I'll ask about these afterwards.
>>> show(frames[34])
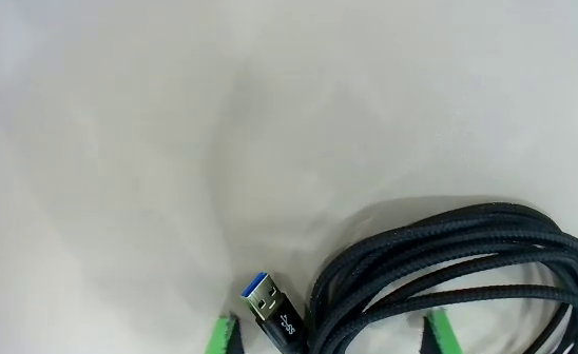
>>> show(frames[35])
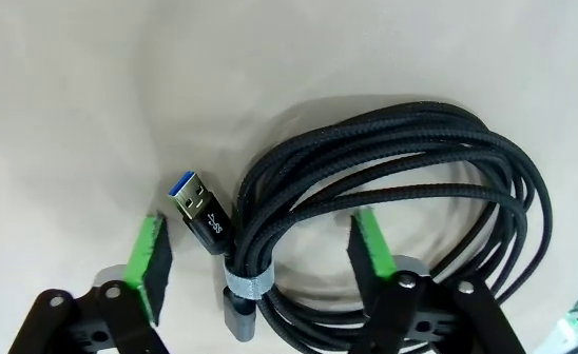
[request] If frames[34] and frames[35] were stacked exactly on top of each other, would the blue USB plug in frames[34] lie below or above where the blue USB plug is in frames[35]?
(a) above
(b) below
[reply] (b)
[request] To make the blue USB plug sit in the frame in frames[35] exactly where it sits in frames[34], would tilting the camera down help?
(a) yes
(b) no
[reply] (b)
